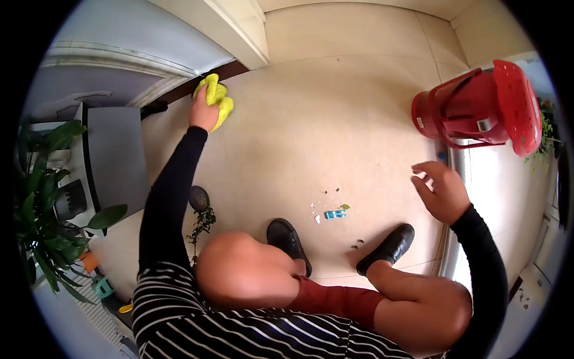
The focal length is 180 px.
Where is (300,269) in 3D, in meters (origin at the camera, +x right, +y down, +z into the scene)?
(0.030, 0.264, 0.541)

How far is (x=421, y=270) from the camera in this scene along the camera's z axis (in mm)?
613

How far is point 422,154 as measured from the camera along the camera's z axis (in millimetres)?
490

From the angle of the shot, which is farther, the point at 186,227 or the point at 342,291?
the point at 186,227

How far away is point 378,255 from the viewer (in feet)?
1.85

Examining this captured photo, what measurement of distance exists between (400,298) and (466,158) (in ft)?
1.61

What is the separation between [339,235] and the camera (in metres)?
0.60

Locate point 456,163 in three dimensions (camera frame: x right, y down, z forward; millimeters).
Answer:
(543, -77, 412)

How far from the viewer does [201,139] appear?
1.280 feet

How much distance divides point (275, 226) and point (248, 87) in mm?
475

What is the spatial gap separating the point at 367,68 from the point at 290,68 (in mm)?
242

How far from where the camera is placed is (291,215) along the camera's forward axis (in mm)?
616

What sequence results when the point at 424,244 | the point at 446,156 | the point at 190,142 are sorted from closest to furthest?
the point at 190,142, the point at 446,156, the point at 424,244

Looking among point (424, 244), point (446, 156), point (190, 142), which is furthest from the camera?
point (424, 244)

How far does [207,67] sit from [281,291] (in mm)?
591

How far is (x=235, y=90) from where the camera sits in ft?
1.74

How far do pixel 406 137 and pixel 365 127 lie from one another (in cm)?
14.6

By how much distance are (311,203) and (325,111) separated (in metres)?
0.29

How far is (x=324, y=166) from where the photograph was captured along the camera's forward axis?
562mm

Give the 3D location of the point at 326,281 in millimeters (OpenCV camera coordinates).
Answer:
(144, 383, 664)

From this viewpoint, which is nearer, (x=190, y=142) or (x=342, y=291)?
(x=190, y=142)

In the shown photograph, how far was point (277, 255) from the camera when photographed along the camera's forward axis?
335 millimetres
